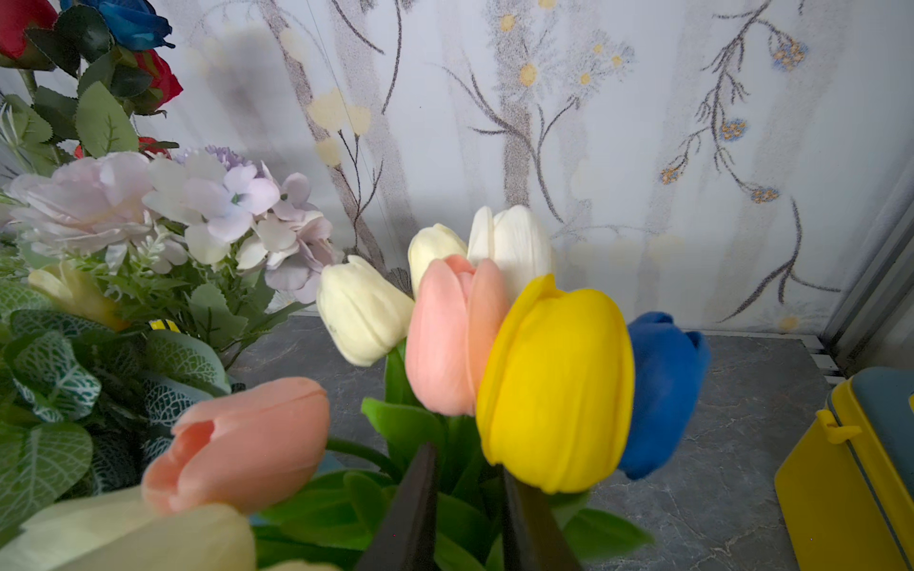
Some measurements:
<question>What width must the gripper clear to close on the bloom at <363, 308>?</question>
<answer>1.6 inches</answer>
